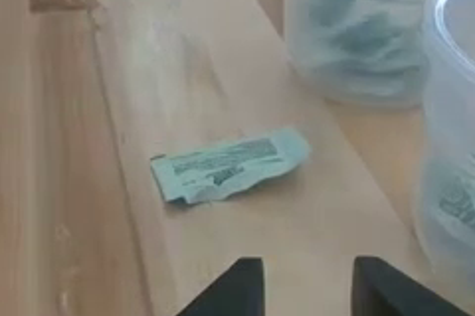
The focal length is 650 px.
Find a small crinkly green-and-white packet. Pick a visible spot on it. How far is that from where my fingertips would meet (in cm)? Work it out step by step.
Where the fingertips would meet: at (310, 282), depth: about 10.9 cm
Small crinkly green-and-white packet: at (208, 174), depth: about 26.0 cm
Forward = object depth - fingertip depth = 26.0 - 10.9 = 15.1 cm
Right of the fingertips: about -2.6 cm
Down from the fingertips: about -1.7 cm
Straight-line distance = sqrt(forward^2 + right^2 + down^2) = sqrt(15.1^2 + (-2.6)^2 + (-1.7)^2) = 15.4 cm
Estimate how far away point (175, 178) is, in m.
0.257
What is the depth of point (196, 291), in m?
0.217
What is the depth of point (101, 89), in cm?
31.2
